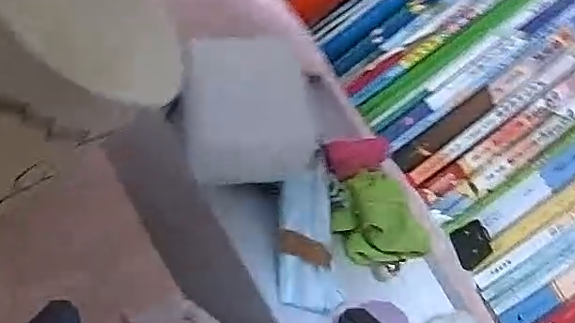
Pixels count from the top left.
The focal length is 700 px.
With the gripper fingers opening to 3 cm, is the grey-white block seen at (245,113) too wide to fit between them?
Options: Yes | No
Yes
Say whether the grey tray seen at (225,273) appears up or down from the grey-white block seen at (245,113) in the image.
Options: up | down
down
